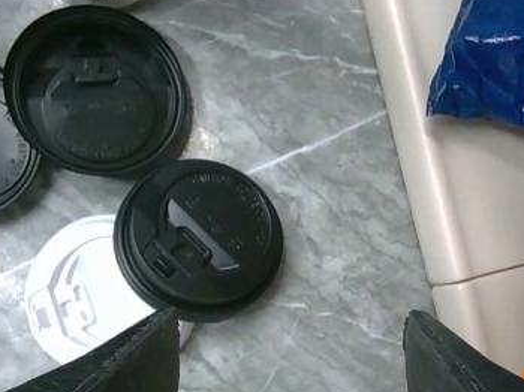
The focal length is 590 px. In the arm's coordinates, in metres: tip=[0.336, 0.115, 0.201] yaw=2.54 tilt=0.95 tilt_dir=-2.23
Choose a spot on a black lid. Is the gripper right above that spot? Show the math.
Black lid: pixel (199, 240)
Where the gripper would land: (279, 308)
Gap right in the picture ≈ -0.042 m
Gap up in the picture ≈ 0.036 m
Picture right, in the arm's axes = (cos(yaw), sin(yaw)) = (cos(2.54), sin(2.54)) = (-0.824, 0.566)
Picture up, in the arm's axes = (-sin(yaw), cos(yaw)) = (-0.566, -0.824)
Move = gap right × picture right + gap up × picture up = -0.042 × (-0.824, 0.566) + 0.036 × (-0.566, -0.824) = (0.014, -0.053) m
New position = tip + move = (0.336, 0.115) + (0.014, -0.053) = (0.350, 0.062) m
Length of the move = √(0.014² + (-0.053)²) = 0.055 m
Lined up (within 0.02 m)? 0.055 ≥ 0.02, so no
